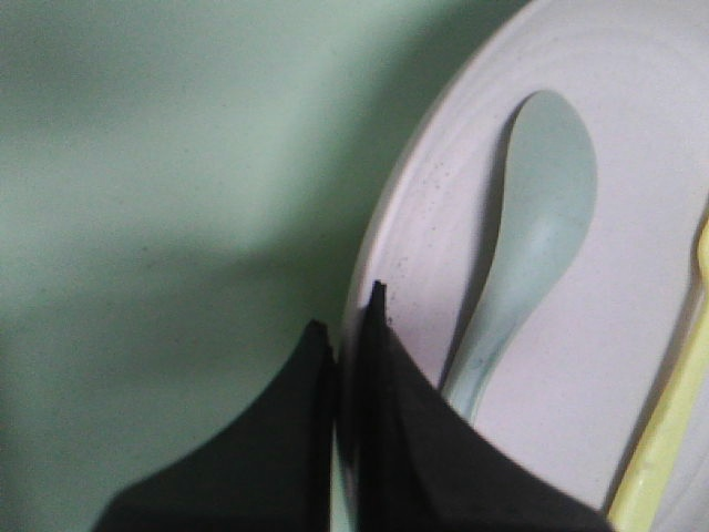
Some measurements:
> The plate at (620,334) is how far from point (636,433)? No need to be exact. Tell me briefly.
~5 centimetres
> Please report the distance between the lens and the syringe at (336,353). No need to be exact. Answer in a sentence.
I'd need a view that shows the syringe, and this one doesn't.
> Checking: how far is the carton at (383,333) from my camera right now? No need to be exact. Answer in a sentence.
I can't answer that: there isn't a carton in the photo.
